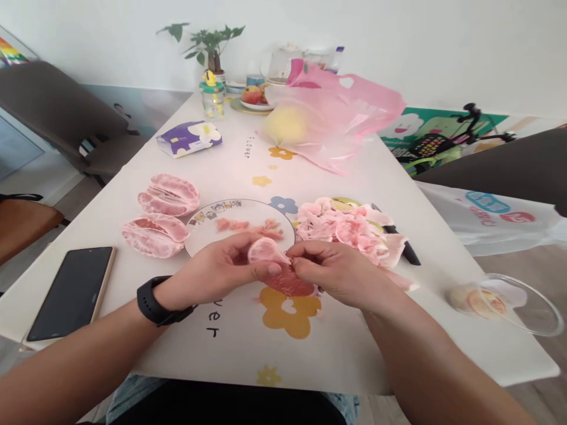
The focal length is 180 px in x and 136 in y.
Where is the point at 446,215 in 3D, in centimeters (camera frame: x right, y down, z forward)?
(51.1, 1.5, 70.9)

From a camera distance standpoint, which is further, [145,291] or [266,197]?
[266,197]

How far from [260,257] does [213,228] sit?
0.171 metres

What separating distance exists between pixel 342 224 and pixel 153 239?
0.326 meters

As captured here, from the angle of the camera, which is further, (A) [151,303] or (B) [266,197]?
(B) [266,197]

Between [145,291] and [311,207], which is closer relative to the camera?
[145,291]

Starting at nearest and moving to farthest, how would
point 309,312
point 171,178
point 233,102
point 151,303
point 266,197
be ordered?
point 151,303
point 309,312
point 171,178
point 266,197
point 233,102

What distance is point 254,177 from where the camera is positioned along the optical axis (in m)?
0.489

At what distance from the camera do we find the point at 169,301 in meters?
0.170

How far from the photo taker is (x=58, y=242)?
261 millimetres

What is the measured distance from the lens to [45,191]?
97.4 cm

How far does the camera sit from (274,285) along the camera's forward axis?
0.716 feet

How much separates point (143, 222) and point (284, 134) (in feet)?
1.578

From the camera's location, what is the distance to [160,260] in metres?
0.290

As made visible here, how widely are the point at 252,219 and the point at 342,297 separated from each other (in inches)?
9.25

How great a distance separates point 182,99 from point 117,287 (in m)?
1.292

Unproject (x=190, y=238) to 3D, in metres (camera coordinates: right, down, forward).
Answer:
(-0.161, 0.061, 0.294)

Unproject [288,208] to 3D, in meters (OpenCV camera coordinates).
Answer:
(0.009, -0.012, 0.436)

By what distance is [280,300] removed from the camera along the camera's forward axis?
11.69 inches

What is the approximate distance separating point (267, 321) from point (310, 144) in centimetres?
51.0

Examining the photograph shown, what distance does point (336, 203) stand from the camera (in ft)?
1.424

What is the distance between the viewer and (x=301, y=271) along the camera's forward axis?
197 millimetres

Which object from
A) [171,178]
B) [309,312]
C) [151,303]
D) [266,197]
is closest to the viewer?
[151,303]
